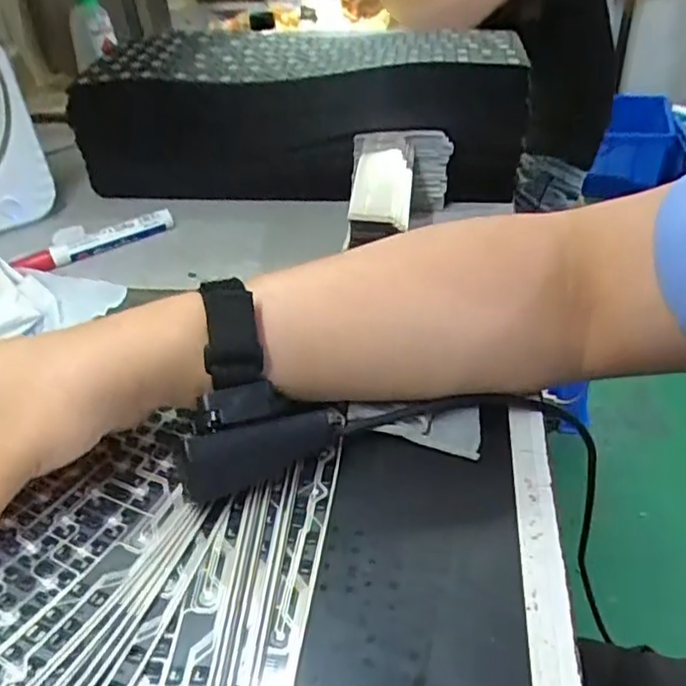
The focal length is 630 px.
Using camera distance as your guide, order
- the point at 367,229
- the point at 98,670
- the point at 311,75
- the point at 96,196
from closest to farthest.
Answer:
the point at 98,670, the point at 367,229, the point at 311,75, the point at 96,196

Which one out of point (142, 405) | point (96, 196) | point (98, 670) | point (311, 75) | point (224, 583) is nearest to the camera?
point (98, 670)

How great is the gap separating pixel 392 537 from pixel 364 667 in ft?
0.194

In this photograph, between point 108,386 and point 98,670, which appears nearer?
point 98,670

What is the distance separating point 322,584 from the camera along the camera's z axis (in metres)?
0.266

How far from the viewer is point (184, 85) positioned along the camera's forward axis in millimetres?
526

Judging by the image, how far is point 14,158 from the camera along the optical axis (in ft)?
1.710

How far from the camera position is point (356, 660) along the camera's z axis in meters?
0.240

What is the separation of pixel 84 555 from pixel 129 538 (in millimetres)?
19

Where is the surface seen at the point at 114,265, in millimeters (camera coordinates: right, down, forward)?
(-180, -61, 494)

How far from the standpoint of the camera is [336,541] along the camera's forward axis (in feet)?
0.926

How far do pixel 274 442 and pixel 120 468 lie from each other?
83 millimetres

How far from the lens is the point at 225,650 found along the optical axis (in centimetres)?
24.2

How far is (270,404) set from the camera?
0.292m

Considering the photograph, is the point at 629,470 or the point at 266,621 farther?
the point at 629,470

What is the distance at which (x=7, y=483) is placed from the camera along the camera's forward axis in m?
0.265

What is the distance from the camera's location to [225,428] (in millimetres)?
283

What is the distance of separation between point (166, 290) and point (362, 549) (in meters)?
0.269

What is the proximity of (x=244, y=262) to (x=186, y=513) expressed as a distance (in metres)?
0.235

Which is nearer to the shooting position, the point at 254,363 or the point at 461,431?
the point at 254,363

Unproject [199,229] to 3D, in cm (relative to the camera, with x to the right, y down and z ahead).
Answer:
(-12.1, -9.5, 52.9)

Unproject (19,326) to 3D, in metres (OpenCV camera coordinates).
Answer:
(-0.211, -0.011, 0.409)

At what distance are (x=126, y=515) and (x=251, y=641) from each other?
0.285ft
